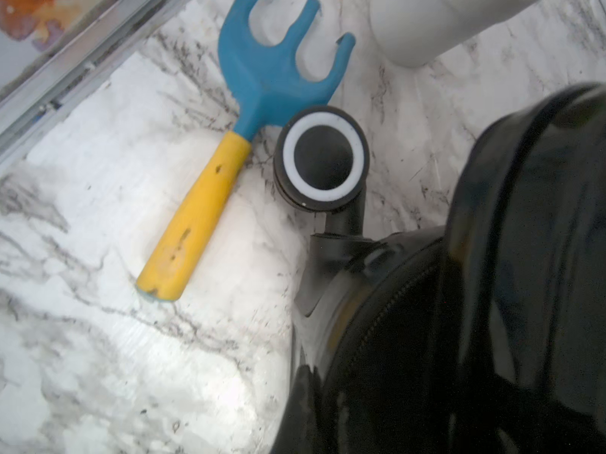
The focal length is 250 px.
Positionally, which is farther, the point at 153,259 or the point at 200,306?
the point at 200,306

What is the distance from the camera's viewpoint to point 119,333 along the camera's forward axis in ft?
0.539

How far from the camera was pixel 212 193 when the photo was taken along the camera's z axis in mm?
151

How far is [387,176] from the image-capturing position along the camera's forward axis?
20.2cm

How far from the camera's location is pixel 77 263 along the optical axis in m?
0.158

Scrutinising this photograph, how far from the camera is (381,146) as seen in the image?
20.0cm

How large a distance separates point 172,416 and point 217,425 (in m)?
0.031

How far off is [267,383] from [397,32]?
249mm

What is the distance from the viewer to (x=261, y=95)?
15.4 centimetres

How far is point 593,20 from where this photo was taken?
9.88 inches

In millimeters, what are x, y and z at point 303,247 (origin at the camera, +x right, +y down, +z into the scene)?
(1, 14, 190)

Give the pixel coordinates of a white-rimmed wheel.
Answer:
(324, 157)

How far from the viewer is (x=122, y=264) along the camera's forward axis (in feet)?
0.536

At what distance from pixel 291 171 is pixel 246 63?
0.076m

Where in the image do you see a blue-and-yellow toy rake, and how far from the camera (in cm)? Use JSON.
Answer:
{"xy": [202, 220], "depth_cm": 15.1}

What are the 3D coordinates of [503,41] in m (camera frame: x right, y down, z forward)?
(0.183, -0.159, 0.224)

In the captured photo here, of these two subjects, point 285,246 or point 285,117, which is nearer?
point 285,117

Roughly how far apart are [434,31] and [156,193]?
0.195 meters
